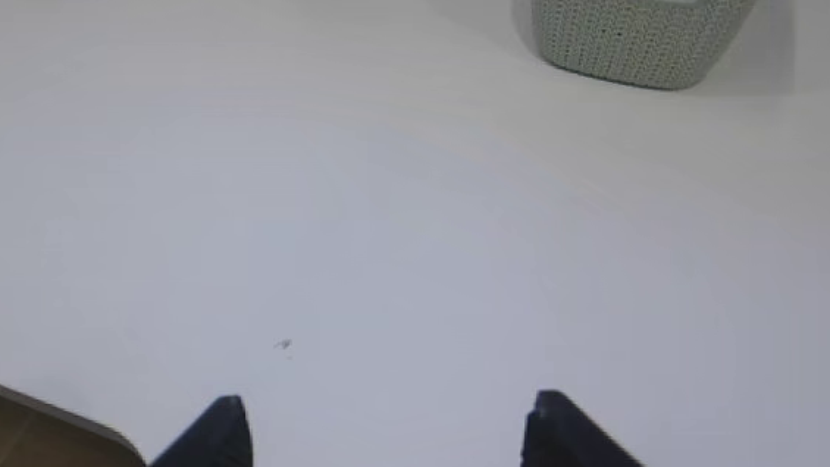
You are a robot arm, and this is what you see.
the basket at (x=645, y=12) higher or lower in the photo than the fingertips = higher
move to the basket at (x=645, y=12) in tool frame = 174 mm right; 27 mm up; 384 mm forward
